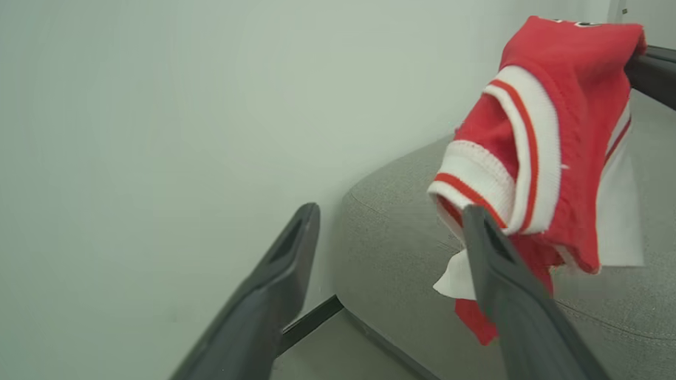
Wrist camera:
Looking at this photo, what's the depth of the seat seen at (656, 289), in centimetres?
~33.2 centimetres.
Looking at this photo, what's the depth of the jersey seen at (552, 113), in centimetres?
~14.9 centimetres.
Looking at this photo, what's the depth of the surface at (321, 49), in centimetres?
~56.3 centimetres.
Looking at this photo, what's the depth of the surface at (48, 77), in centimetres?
~37.9 centimetres.
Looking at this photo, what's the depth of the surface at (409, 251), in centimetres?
~48.7 centimetres.
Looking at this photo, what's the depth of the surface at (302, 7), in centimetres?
~52.2 centimetres.
